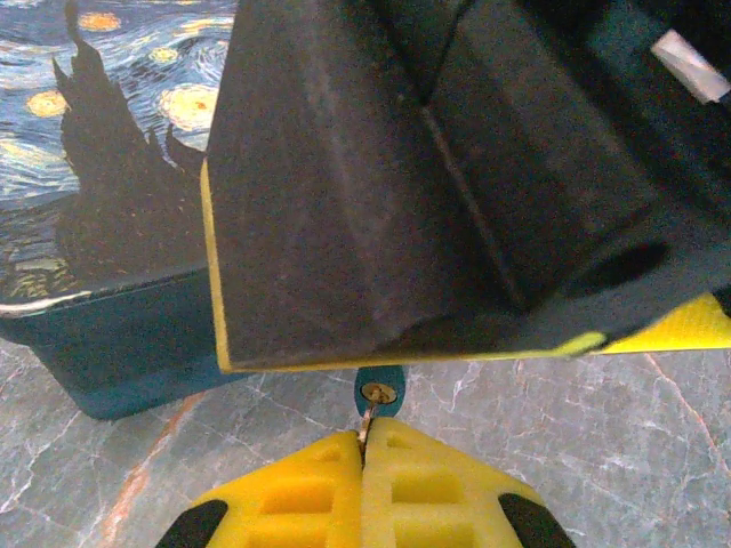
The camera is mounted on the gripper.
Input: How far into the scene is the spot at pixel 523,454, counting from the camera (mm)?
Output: It's roughly 169 mm from the lens.
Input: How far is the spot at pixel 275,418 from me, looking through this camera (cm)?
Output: Maybe 16.0 cm.
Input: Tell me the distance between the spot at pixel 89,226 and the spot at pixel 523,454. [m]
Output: 0.162 m
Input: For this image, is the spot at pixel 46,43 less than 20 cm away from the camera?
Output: Yes
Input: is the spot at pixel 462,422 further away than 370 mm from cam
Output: No
